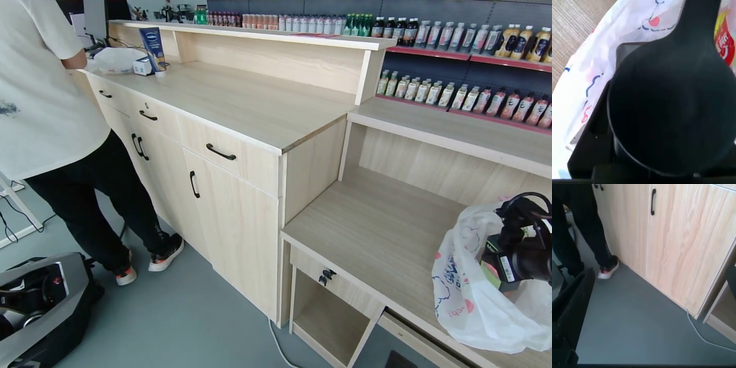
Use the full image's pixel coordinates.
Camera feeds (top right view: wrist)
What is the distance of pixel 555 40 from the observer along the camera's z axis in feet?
0.71

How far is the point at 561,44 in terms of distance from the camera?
8.61 inches

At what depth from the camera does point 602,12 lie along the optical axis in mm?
233

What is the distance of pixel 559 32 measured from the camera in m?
0.22

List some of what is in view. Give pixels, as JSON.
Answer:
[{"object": "dark box", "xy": [590, 152]}, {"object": "shopping bag", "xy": [584, 87]}]

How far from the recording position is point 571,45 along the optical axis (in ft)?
0.73

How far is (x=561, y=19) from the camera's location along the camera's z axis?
21.8 centimetres

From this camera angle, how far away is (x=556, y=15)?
0.709 ft
